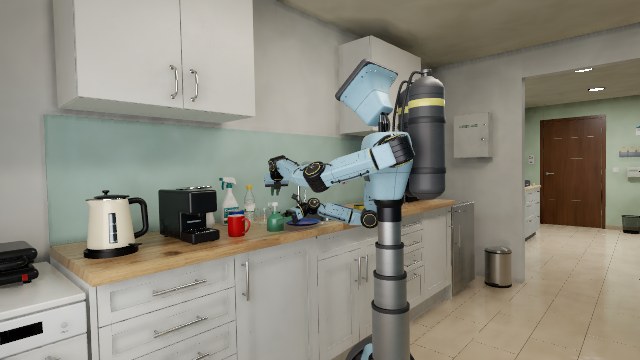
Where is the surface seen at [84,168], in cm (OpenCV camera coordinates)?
(-105.8, -5.2, 157.2)

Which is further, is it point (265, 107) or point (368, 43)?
point (368, 43)

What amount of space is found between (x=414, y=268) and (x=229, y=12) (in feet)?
6.93

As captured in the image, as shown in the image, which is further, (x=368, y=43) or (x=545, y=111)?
(x=545, y=111)

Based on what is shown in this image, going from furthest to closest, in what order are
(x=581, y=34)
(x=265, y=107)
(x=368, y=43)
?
1. (x=581, y=34)
2. (x=368, y=43)
3. (x=265, y=107)

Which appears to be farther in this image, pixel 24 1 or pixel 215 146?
pixel 215 146

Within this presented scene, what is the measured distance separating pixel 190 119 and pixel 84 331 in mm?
1158

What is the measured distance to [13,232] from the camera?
1402 millimetres

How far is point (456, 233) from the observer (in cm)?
324.2

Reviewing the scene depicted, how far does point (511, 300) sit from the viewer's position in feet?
10.27

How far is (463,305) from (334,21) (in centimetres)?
261.7

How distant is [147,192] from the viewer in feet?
5.81

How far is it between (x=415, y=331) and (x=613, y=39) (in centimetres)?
298.6

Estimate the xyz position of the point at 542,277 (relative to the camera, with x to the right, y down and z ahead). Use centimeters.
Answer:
(238.4, 104.5, 374.7)

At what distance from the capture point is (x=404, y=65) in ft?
9.89

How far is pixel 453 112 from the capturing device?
3969 mm

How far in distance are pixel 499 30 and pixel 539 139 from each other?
497.6 centimetres

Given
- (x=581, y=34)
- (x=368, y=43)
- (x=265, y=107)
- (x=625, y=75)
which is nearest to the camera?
(x=265, y=107)

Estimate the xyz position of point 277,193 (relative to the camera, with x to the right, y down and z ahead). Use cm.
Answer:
(-21.2, 6.7, 174.1)

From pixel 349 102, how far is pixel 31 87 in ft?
4.31

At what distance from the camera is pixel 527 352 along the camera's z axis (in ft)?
7.42

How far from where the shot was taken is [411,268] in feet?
8.59

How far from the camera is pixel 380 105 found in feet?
4.72
